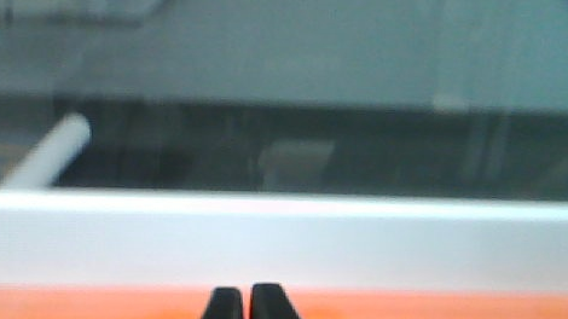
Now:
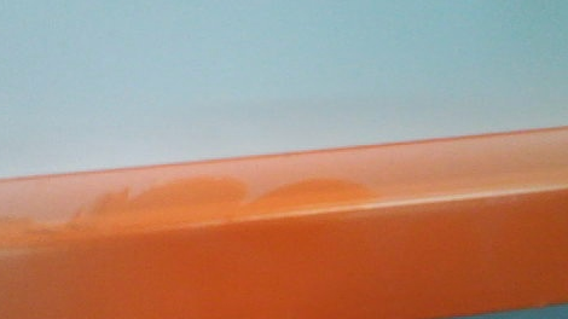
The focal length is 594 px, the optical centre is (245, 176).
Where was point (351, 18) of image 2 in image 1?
[359, 201]
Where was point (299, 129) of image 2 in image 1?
[328, 249]
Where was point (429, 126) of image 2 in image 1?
[396, 256]
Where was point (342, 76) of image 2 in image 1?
[353, 227]
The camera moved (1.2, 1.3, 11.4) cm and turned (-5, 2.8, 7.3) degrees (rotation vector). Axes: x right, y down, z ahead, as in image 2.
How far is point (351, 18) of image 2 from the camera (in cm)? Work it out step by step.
Same point in image 1: (359, 201)
Lens distortion: small
Corrected for the turn = (359, 201) rotated by (5, -2.8, -7.3) degrees = (328, 137)
Disparity in y = 137 − 18 = 119 px
Pixels from centre = 137 − 176 = -39 px
Depth = (focal length × move down − pixels from centre × move ahead) ÷ disparity = (594 × 1.3 − (-39) × 11.4) ÷ 119 = (772.2 − (-444.6)) ÷ 119 = 1216.8 ÷ 119 = 10.2 cm
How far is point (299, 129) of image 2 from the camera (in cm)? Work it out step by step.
Same point in image 1: (328, 249)
Lens distortion: small
Corrected for the turn = (328, 249) rotated by (5, -2.8, -7.3) degrees = (303, 188)
Disparity in y = 188 − 129 = 59 px
Pixels from centre = 188 − 176 = 12 px
Depth = (focal length × move down − pixels from centre × move ahead) ÷ disparity = (594 × 1.3 − 12 × 11.4) ÷ 59 = (772.2 − 136.8) ÷ 59 = 635.4 ÷ 59 = 10.8 cm
